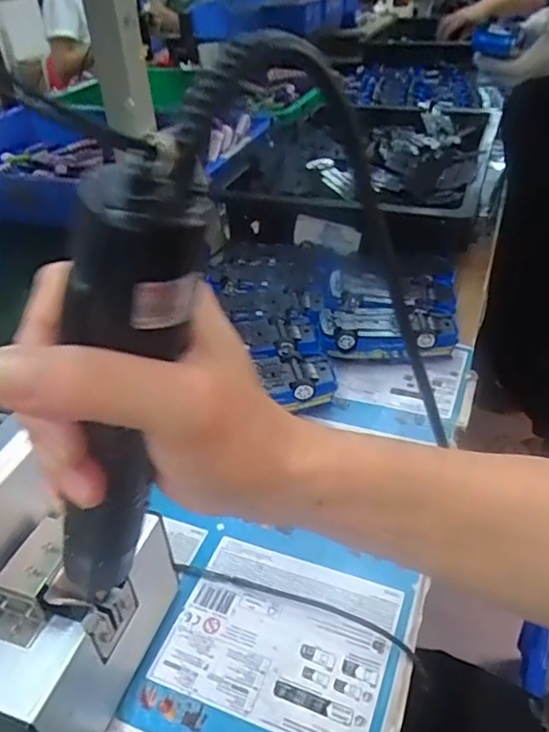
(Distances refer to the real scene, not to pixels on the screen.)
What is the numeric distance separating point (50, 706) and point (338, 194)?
1.943 feet

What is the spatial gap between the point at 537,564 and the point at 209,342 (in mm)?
181

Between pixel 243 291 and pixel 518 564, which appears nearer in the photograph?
pixel 518 564

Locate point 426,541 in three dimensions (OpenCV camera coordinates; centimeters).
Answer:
(6.5, 7.6, 25.6)

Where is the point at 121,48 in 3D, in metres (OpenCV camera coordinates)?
(-0.171, -0.355, 0.666)

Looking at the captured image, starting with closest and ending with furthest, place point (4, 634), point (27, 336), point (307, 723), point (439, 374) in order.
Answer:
point (27, 336), point (4, 634), point (307, 723), point (439, 374)

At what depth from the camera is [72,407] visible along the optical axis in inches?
6.61

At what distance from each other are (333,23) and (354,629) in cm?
221.5

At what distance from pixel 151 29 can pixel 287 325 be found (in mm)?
2405

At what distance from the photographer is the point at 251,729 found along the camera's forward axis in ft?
1.081

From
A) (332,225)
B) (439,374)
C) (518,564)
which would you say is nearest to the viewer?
(518,564)

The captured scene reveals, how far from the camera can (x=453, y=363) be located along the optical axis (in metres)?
0.582

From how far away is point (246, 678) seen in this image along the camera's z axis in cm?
35.2

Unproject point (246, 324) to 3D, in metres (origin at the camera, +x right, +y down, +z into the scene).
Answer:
(-0.028, -0.041, 0.594)

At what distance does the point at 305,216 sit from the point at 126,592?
0.514 m

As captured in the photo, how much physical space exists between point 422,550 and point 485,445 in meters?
1.321

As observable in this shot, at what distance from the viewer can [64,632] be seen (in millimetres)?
296

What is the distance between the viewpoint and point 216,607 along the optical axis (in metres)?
0.391

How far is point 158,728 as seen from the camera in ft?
1.090

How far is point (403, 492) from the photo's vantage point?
0.248 metres

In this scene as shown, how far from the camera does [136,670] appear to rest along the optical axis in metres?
0.360

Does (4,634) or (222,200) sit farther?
(222,200)

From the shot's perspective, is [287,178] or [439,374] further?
[287,178]
